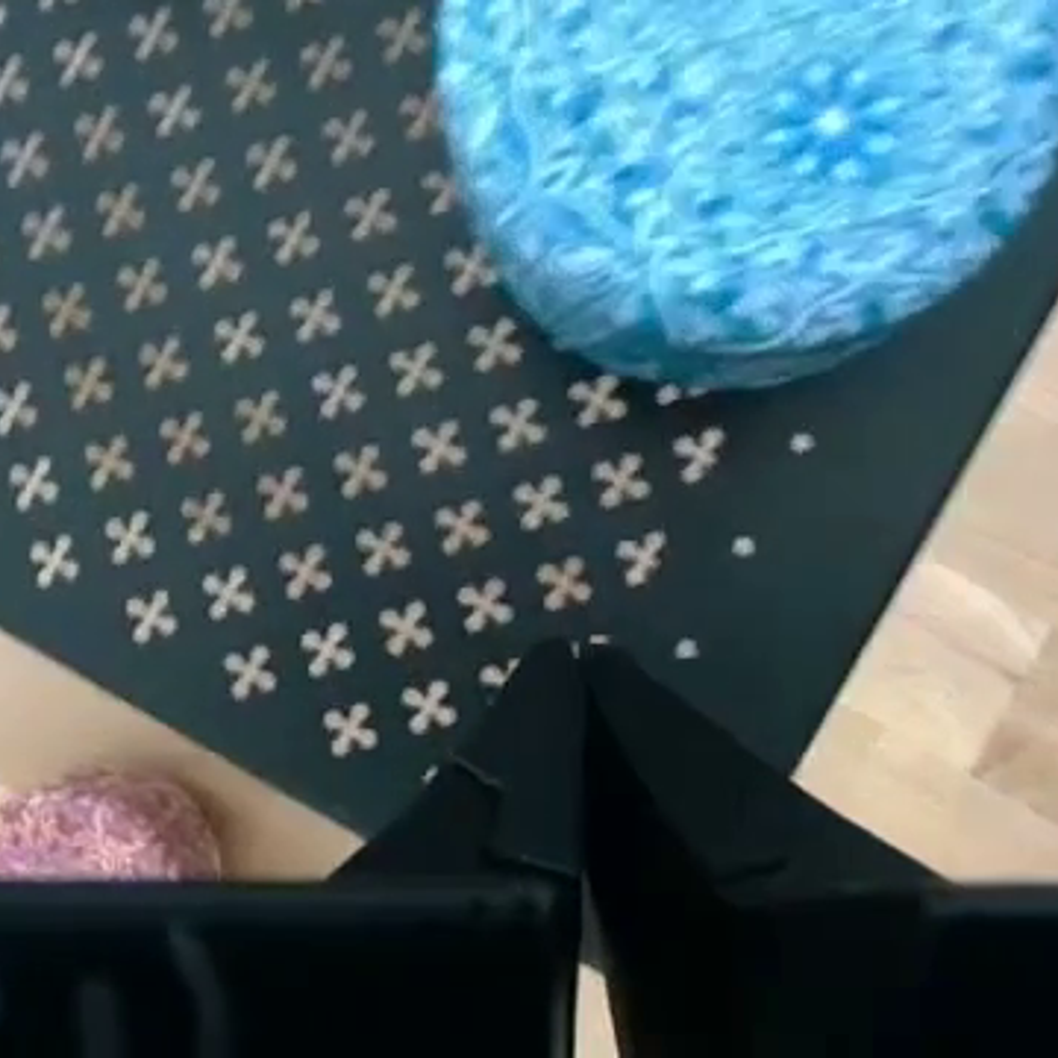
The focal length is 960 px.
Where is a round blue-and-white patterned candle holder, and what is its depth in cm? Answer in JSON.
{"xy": [753, 166], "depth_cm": 9.0}
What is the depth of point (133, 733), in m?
0.27
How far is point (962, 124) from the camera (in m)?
0.09
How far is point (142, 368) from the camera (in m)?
0.13
